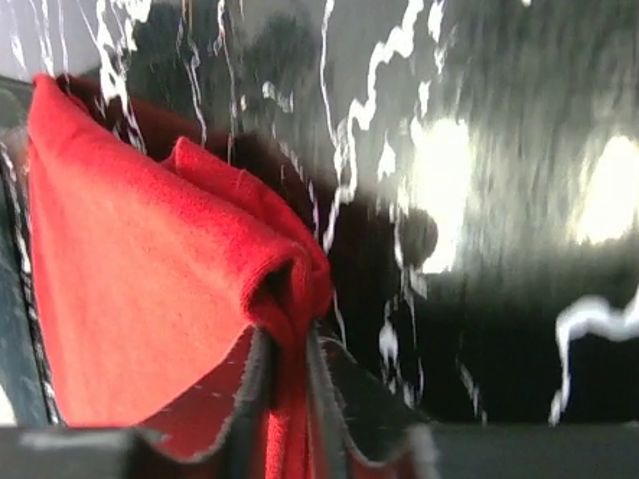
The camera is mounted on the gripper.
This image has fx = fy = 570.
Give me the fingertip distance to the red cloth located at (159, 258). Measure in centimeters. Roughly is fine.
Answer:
approximately 6 cm
